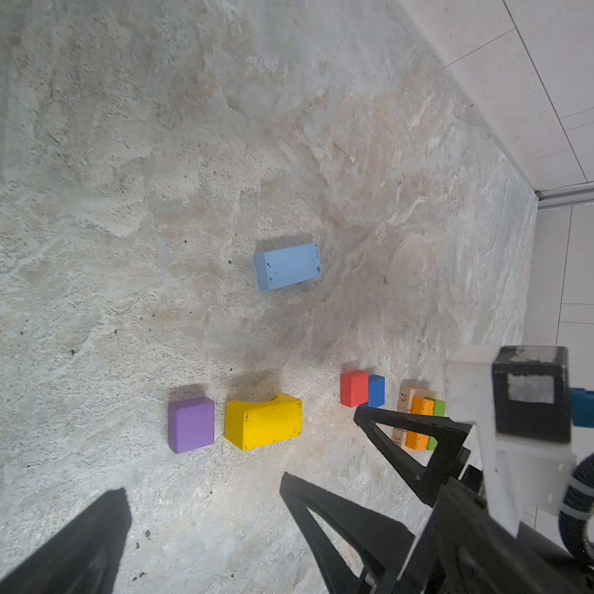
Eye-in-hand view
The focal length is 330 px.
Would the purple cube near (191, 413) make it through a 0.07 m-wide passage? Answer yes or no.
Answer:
yes
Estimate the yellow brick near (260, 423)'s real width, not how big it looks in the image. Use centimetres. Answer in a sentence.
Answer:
The real width of the yellow brick near (260, 423) is roughly 3.2 cm.
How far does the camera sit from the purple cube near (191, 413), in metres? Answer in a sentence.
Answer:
The purple cube near (191, 413) appears at a camera distance of 0.231 m.
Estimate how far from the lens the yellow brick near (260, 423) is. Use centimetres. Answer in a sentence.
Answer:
The depth of the yellow brick near (260, 423) is 25.1 cm.
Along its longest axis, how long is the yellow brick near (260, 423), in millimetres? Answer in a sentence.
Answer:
A ruler laid along the yellow brick near (260, 423) would read about 63 mm.
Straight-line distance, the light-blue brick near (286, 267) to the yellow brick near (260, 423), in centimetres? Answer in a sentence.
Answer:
As the crow flies, the light-blue brick near (286, 267) to the yellow brick near (260, 423) is 11.8 cm.
